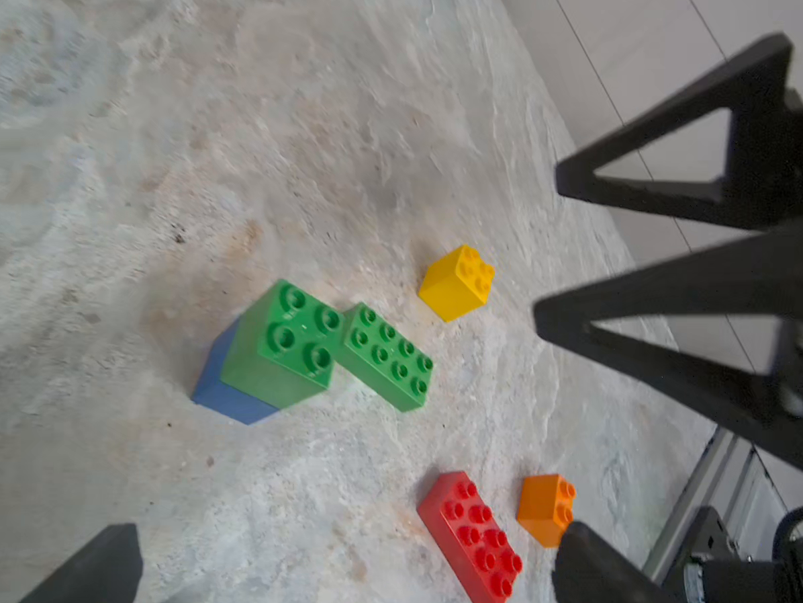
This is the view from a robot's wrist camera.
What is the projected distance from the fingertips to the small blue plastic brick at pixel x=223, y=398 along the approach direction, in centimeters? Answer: ~9.0 cm
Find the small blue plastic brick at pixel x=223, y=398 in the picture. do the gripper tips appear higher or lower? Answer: lower
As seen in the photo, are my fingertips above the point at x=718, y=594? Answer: yes
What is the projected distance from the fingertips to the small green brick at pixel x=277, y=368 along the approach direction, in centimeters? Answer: ~6.6 cm
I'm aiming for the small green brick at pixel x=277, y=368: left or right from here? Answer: left
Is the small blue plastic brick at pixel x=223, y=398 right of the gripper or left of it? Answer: left
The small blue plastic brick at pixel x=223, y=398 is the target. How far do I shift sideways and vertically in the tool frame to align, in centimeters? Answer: 5.2 cm to the left, then 4.1 cm down
